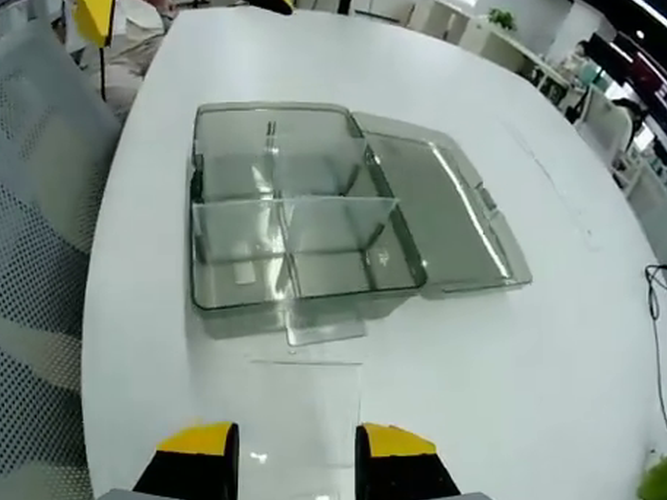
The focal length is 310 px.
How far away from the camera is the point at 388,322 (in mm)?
190

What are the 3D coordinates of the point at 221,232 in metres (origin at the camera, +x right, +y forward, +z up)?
(-0.061, 0.160, 0.010)

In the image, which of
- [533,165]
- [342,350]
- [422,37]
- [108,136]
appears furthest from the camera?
[422,37]

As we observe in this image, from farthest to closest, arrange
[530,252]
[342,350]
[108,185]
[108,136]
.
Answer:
[530,252] > [108,136] > [108,185] > [342,350]

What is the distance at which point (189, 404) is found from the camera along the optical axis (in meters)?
0.133

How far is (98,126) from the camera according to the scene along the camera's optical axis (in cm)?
20.8

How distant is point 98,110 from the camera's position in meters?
0.205

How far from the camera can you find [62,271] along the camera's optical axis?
6.34 inches

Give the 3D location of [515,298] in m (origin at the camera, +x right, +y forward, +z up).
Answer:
(0.161, 0.234, -0.036)

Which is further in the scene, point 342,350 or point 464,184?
point 464,184

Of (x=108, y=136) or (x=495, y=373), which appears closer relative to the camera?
(x=495, y=373)

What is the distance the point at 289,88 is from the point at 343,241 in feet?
0.739

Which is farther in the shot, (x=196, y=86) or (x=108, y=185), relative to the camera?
(x=196, y=86)

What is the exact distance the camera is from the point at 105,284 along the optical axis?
0.153 metres

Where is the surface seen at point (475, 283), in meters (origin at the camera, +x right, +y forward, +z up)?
(0.094, 0.188, -0.020)

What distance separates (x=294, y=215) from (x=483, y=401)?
0.174 metres

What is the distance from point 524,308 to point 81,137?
414 mm

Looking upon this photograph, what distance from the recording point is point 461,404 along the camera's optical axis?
0.171 meters

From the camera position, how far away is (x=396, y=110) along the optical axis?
35.0cm

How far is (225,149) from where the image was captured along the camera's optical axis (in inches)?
9.02

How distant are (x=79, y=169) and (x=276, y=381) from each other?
23.6 cm

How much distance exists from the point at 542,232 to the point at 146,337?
39.1 cm

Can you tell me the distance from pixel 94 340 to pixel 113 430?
55 millimetres
